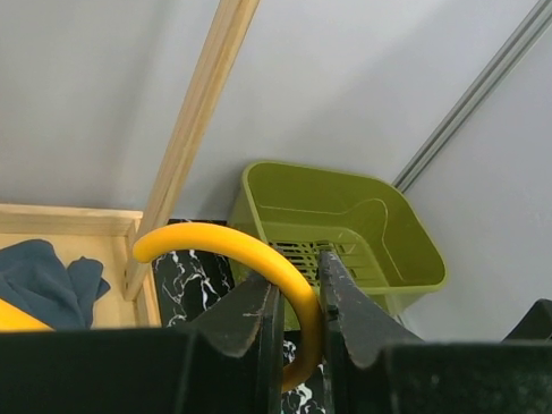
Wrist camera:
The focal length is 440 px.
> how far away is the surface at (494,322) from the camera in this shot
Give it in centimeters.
79.2 centimeters.
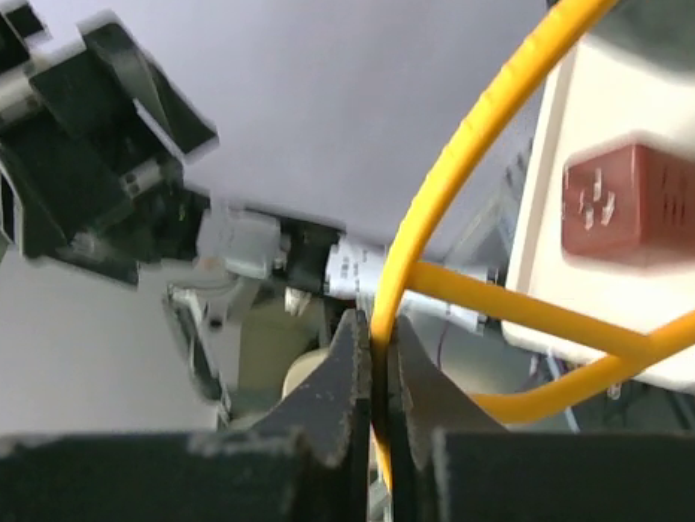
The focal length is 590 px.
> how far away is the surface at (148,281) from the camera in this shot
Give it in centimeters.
258.9 centimeters.
